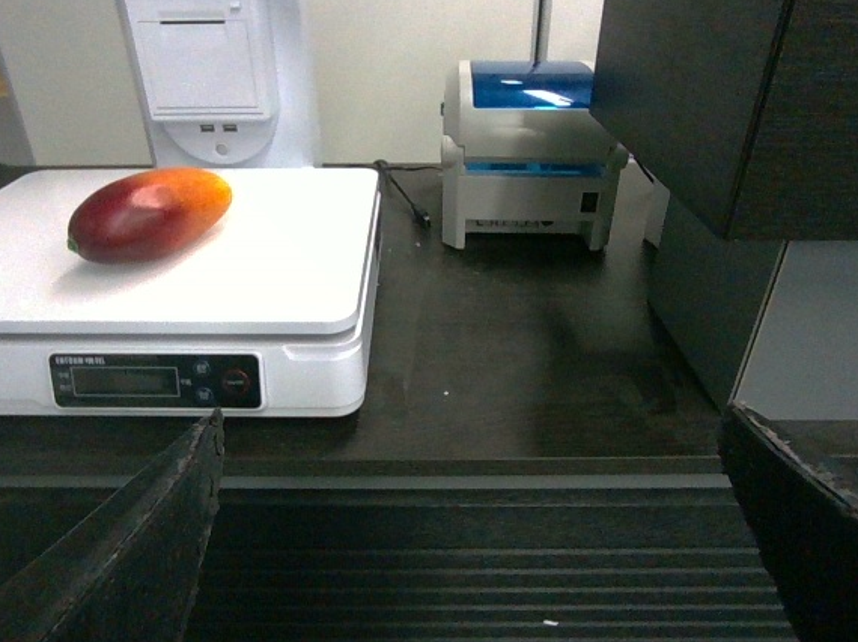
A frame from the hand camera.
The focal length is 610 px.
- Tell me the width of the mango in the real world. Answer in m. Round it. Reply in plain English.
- It measures about 0.06m.
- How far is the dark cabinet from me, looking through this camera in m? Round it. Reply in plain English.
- 0.28m or so.
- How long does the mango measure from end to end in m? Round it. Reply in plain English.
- About 0.11m, I think.
